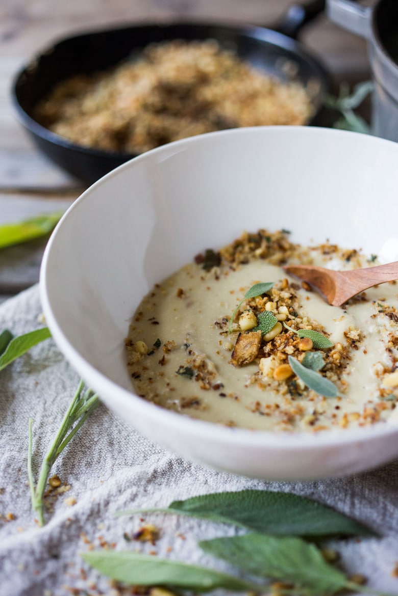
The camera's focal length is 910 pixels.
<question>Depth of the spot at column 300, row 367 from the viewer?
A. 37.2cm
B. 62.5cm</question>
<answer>A. 37.2cm</answer>
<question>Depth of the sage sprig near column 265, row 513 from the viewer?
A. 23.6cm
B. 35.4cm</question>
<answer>B. 35.4cm</answer>
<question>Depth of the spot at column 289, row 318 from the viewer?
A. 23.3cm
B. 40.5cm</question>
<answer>B. 40.5cm</answer>
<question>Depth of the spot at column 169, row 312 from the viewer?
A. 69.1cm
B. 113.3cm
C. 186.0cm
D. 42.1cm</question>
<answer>D. 42.1cm</answer>
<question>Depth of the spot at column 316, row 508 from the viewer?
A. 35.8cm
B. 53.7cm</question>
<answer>A. 35.8cm</answer>
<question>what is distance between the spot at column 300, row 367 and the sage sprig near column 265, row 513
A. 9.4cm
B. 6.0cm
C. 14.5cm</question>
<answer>B. 6.0cm</answer>
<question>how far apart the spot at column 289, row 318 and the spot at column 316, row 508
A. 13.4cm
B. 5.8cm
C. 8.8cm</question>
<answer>C. 8.8cm</answer>
